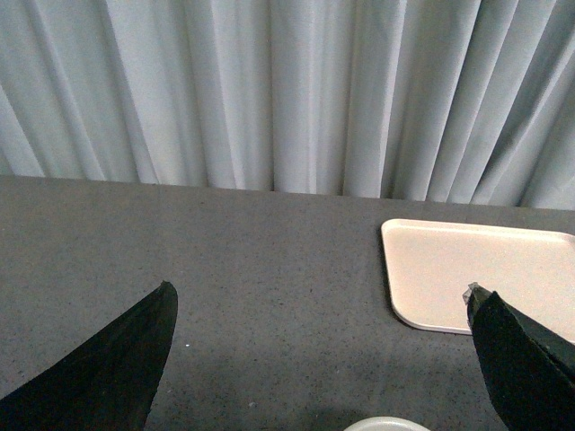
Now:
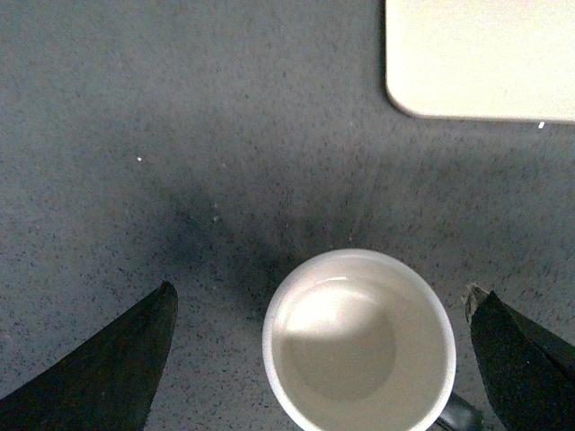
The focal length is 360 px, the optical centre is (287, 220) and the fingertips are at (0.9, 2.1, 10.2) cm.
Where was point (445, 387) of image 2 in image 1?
out of view
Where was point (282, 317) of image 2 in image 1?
out of view
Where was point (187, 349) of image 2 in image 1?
out of view
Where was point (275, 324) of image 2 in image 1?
out of view
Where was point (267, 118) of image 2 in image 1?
[298, 321]
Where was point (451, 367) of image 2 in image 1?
out of view
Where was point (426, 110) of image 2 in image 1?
[426, 324]
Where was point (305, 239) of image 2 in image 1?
[335, 430]
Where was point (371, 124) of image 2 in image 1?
[383, 332]
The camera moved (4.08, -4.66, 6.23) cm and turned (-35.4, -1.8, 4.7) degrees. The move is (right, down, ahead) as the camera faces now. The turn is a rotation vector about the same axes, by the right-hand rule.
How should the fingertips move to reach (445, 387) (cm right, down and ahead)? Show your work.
Same point in image 1: out of view, so can't triangulate
Depth ≈ 16.4 cm
Right of the camera = (x - centre x) × depth / focal length = (445 - 287) × 16.4 / 360 = 7.2 cm
Down from the camera = (y - centre y) × depth / focal length = (387 - 220) × 16.4 / 360 = 7.6 cm
From the fingertips = (right, down, depth) - fingertips = (7.2, 7.6, 16.4) - (0.9, 2.1, 10.2) = (6.3, 5.5, 6.2) cm
If I closed now, would that point be between the fingertips? no
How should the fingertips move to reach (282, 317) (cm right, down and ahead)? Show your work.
Same point in image 1: out of view, so can't triangulate
Depth ≈ 20.7 cm
Right of the camera = (x - centre x) × depth / focal length = (282 - 287) × 20.7 / 360 = -0.3 cm
Down from the camera = (y - centre y) × depth / focal length = (317 - 220) × 20.7 / 360 = 5.6 cm
From the fingertips = (right, down, depth) - fingertips = (-0.3, 5.6, 20.7) - (0.9, 2.1, 10.2) = (-1.2, 3.5, 10.5) cm
If I closed now, would that point be between the fingertips? no
